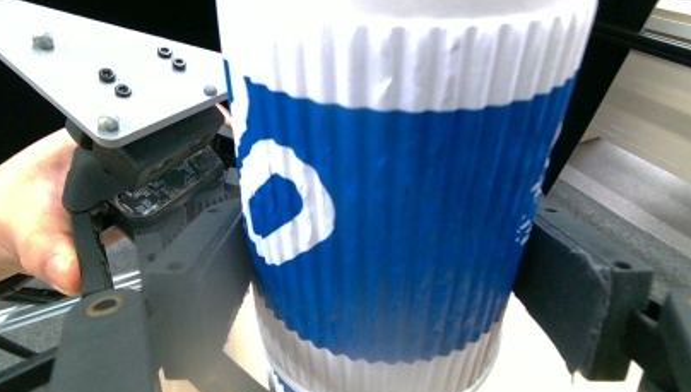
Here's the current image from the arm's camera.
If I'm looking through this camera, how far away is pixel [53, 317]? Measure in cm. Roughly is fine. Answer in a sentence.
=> Looking through the camera, pixel [53, 317] is about 124 cm away.
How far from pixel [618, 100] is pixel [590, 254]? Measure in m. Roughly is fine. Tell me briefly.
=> Straight-line distance, pixel [590, 254] to pixel [618, 100]: 1.83 m.
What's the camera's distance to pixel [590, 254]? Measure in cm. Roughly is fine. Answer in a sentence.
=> The distance from the camera to pixel [590, 254] is 7 cm.
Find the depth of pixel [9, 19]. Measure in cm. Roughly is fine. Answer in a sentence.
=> Looking through the camera, pixel [9, 19] is about 12 cm away.
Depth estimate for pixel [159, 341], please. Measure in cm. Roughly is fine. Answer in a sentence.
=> In camera coordinates, pixel [159, 341] has a depth of 7 cm.
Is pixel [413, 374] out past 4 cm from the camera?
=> Yes.
